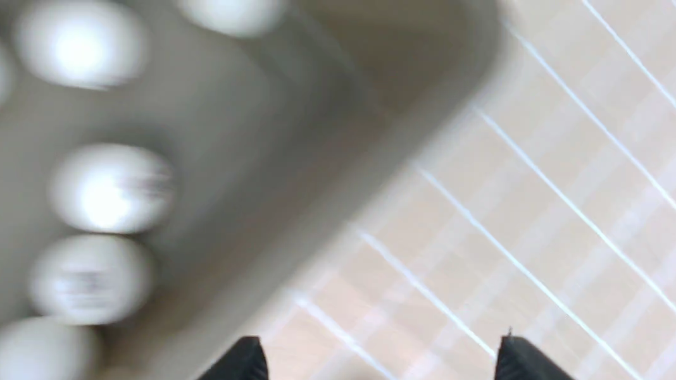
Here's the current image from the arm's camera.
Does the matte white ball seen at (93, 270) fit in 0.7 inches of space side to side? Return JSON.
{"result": false}

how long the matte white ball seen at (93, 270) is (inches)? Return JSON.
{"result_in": 2}

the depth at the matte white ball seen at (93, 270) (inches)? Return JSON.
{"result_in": 10}

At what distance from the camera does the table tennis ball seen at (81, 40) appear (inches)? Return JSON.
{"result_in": 9}

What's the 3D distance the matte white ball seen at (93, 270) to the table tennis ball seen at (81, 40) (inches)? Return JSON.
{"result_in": 4}

